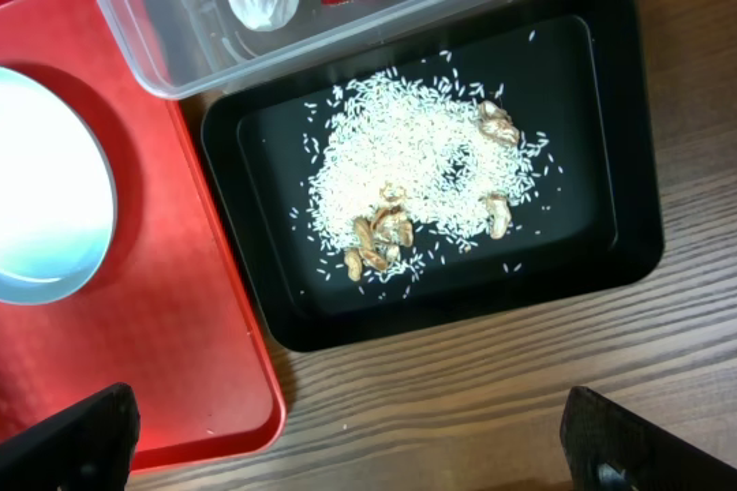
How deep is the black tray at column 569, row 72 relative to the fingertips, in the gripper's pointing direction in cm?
roughly 24.0cm

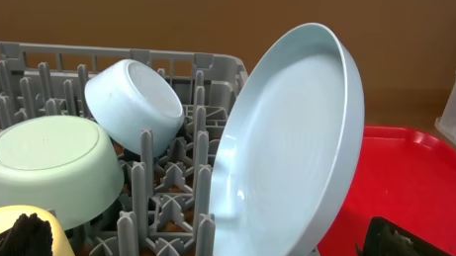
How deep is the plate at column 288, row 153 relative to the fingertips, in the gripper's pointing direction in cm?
roughly 13.8cm

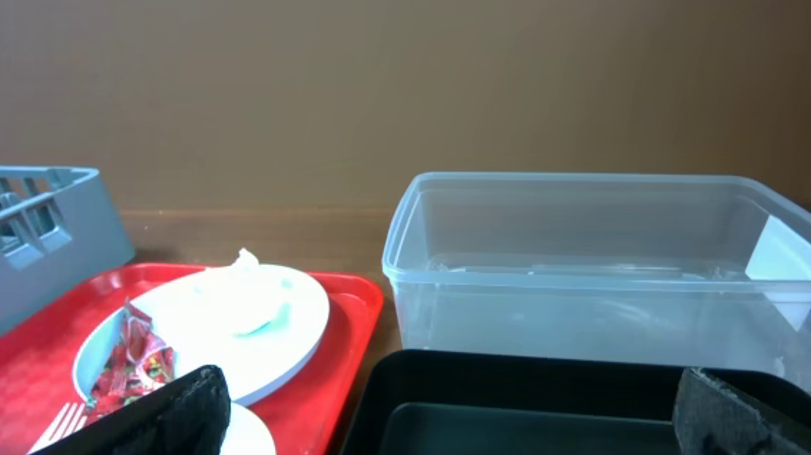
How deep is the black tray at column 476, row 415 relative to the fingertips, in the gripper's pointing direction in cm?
roughly 15.9cm

